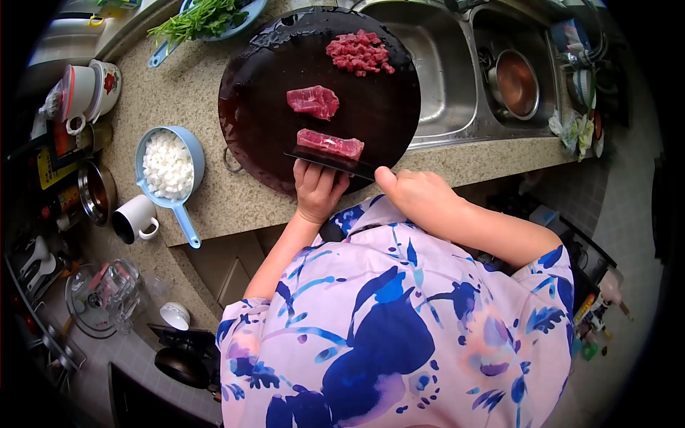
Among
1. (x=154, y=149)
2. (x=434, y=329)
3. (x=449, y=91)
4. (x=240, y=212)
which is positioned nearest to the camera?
(x=434, y=329)

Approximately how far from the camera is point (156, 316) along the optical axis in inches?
24.56

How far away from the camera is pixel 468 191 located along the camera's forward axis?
195.6cm

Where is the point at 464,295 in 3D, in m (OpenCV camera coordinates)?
(0.119, 0.079, 0.165)

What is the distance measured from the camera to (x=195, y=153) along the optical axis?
348 mm

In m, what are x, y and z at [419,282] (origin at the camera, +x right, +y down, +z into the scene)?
(0.080, 0.069, 0.191)

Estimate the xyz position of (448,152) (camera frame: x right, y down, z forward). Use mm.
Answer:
(260, -130, 444)

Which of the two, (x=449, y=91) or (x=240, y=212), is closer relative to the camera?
(x=240, y=212)

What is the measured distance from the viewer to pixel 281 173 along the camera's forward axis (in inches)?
15.68

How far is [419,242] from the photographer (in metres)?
0.244

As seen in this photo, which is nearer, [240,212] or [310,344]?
[310,344]

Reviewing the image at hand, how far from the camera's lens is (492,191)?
5.244 ft

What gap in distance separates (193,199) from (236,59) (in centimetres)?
32.9

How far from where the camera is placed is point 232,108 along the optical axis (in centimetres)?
33.6

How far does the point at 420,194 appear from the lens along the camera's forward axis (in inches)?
10.58

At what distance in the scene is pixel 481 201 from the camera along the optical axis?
1.817m

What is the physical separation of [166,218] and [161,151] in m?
0.216

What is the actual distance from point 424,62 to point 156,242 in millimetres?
955

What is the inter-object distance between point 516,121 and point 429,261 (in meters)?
0.830

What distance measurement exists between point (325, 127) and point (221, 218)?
1.041 feet

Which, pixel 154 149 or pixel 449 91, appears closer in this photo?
pixel 154 149

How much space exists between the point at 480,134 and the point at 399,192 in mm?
390

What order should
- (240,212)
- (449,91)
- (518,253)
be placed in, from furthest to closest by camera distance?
1. (449,91)
2. (240,212)
3. (518,253)
